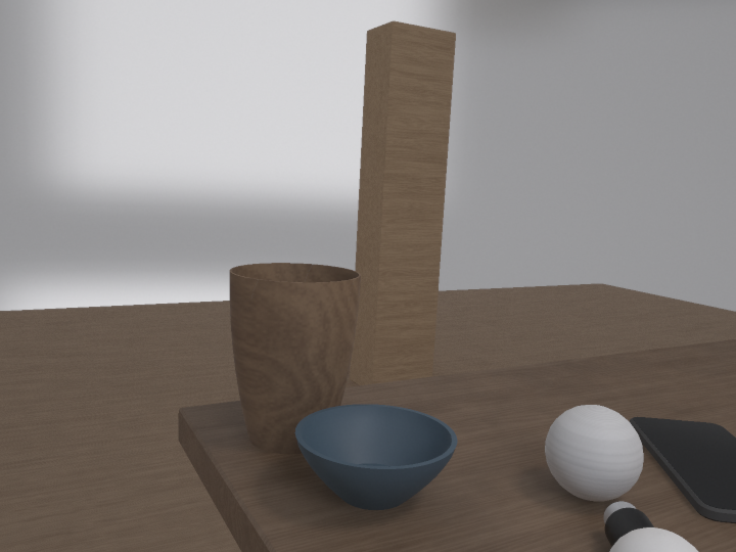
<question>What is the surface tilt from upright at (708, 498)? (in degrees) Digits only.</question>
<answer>89</answer>
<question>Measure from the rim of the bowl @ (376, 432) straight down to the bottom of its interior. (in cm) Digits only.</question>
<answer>3.1</answer>
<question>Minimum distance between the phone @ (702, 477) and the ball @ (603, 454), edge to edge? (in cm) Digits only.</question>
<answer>3.6</answer>
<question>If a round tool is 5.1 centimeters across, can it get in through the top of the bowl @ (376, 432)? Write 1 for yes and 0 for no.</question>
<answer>1</answer>
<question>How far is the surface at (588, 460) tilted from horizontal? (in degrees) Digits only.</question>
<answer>78</answer>
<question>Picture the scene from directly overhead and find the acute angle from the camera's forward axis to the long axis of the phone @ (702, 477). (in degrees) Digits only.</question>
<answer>5</answer>
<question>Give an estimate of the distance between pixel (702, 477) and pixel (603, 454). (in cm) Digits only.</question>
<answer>9.7</answer>
